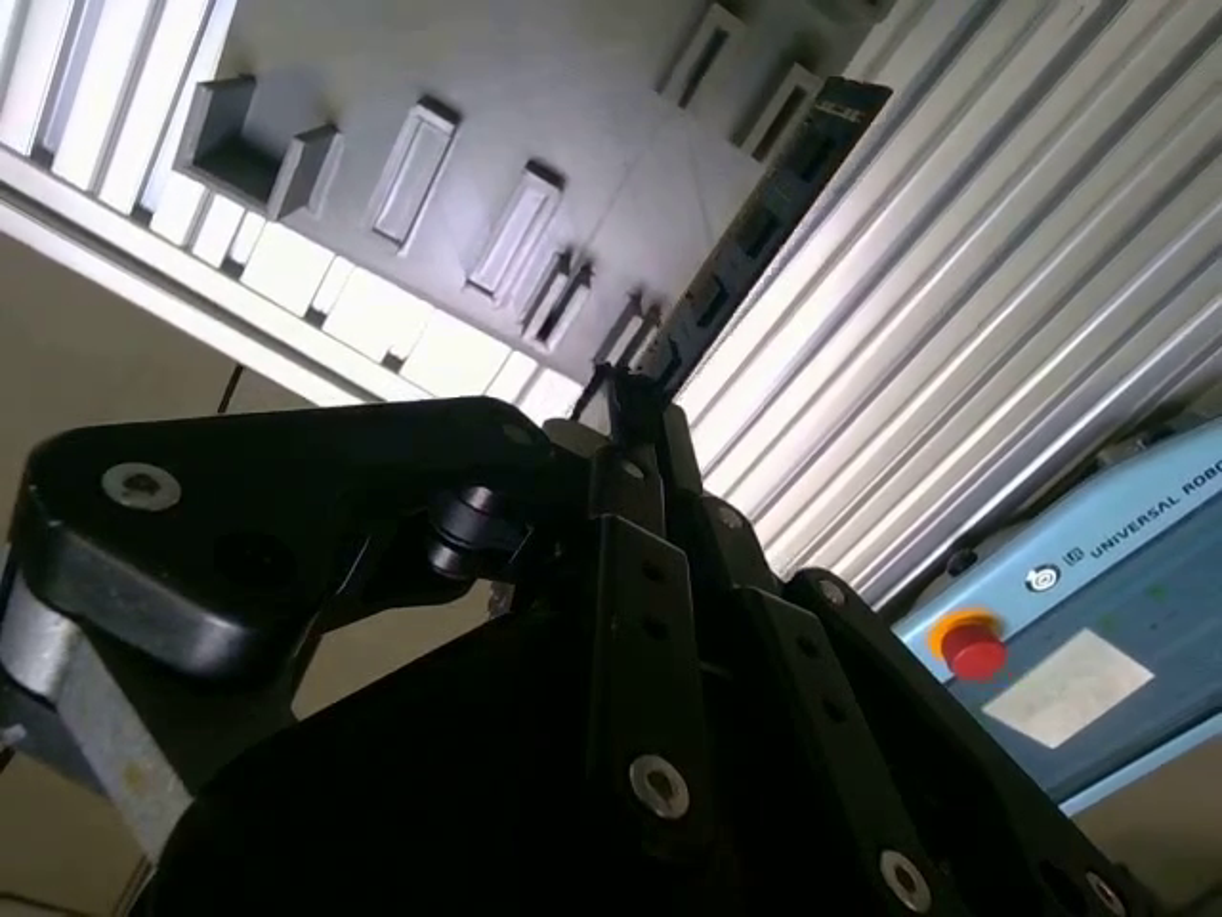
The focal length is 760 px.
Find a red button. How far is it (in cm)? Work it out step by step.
Position in the image: (974, 650)
Edges: (973, 623), (973, 679)
Apparent size = 679 - 623 = 56 px
True size: about 2.9 cm
Depth = focal length * true size / apparent size = 760 * 2.9 / 56 = 39.4 cm
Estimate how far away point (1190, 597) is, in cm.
38.9
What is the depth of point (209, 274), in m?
0.332
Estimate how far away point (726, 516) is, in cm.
12.5
